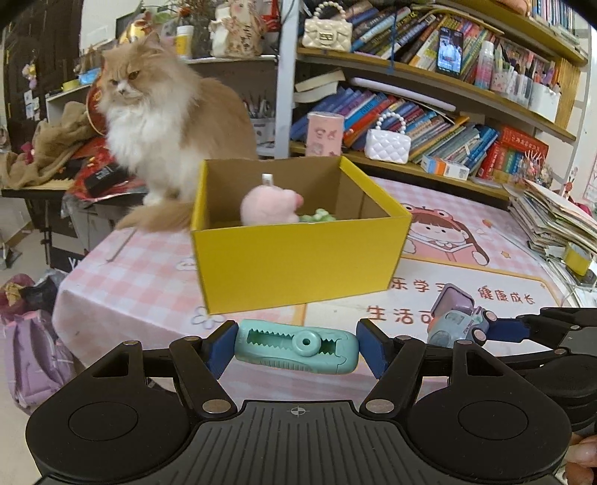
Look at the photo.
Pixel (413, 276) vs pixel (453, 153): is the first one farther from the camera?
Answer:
Nope.
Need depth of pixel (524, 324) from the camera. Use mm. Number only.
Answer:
154
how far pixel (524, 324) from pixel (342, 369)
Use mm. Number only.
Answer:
149
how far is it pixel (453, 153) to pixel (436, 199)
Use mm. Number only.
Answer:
209
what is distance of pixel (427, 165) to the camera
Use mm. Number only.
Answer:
698
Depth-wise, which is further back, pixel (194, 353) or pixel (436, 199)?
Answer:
pixel (436, 199)
